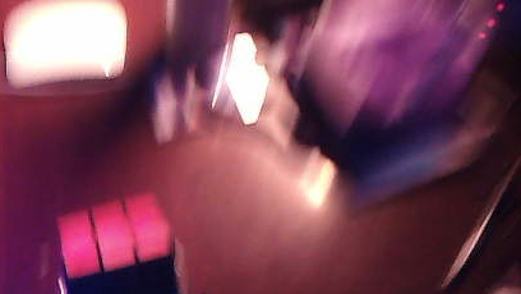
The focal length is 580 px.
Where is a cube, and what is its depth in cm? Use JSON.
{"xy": [116, 280], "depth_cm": 31.3}
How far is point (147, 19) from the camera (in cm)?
64.7
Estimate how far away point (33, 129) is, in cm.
54.1
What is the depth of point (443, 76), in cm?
53.6
